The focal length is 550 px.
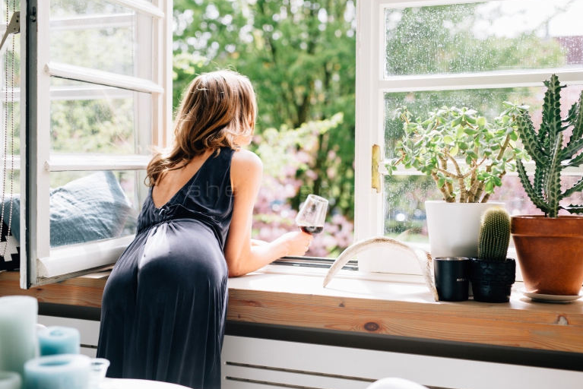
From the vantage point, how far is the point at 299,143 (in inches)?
234

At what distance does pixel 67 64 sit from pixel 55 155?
29cm

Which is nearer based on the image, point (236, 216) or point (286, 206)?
point (236, 216)

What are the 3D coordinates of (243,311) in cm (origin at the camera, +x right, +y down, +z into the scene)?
(-15, 36, 167)

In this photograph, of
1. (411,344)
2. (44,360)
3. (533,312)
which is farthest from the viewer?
(411,344)

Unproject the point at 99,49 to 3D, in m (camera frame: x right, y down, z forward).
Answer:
(-0.64, -0.49, 1.85)

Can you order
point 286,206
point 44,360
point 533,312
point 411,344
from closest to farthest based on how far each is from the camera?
point 44,360
point 533,312
point 411,344
point 286,206

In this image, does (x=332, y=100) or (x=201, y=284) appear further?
(x=332, y=100)

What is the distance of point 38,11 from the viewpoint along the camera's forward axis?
1.54 metres

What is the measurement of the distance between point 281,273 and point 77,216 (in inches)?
28.5

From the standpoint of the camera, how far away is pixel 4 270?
1878 mm

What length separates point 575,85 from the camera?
1.67 meters

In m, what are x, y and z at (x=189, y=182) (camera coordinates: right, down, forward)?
(-0.32, -0.04, 1.72)

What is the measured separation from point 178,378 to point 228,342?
0.28 m

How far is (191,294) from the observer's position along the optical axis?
1.48 meters

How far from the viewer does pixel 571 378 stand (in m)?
1.39

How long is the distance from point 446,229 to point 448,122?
309 mm

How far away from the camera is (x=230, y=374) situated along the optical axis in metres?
1.73

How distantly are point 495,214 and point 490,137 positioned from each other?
0.22m

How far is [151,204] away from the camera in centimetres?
177

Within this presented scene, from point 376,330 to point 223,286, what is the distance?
452 mm

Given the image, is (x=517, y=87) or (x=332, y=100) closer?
(x=517, y=87)

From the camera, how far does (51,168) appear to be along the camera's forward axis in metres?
1.62
